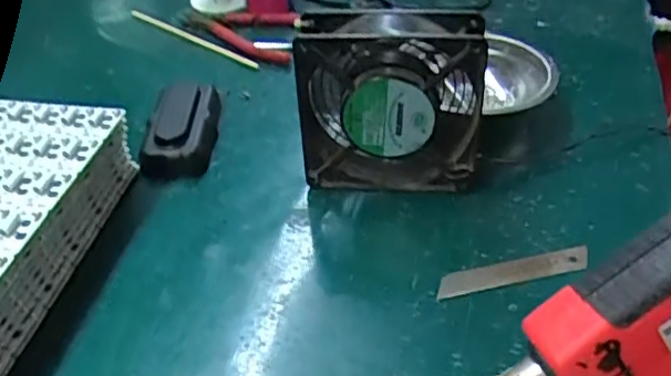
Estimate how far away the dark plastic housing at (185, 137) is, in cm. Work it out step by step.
Edges: (177, 82), (177, 178)
Physical size ~ 7.7 cm
Size in pixels = 178 - 82 = 96 px
Focal length ~ 650 px
Depth = focal length * physical size / size in pixels = 650 * 7.7 / 96 = 52.1 cm
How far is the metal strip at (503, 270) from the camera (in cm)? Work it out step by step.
Edges: (438, 288), (587, 255)
Physical size ~ 9.5 cm
Size in pixels = sqrt((587 - 438)**2 + (288 - 255)**2) = 153 px
Depth = focal length * physical size / size in pixels = 650 * 9.5 / 153 = 40.4 cm
